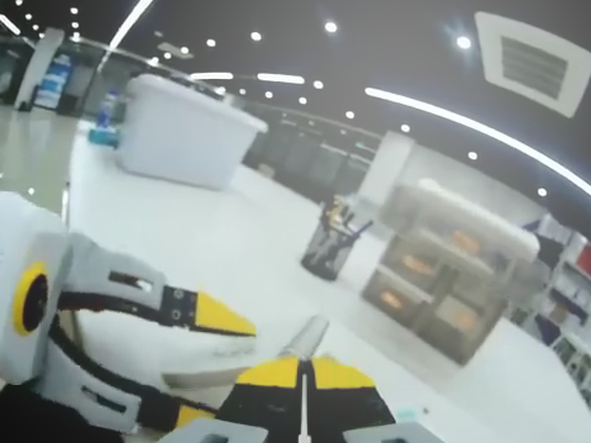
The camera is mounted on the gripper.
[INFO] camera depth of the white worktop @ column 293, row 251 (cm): 54.6
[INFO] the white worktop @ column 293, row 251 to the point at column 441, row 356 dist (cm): 35.3
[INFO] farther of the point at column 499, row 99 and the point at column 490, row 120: point at column 490, row 120
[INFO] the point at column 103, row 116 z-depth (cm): 87.1
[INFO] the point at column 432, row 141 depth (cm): 469.4
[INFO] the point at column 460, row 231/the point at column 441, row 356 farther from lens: point at column 441, row 356
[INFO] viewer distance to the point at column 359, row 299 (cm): 43.9
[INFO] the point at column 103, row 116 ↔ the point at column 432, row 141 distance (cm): 542.9
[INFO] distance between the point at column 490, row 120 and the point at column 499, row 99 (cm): 59.7
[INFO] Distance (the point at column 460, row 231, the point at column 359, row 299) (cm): 23.5
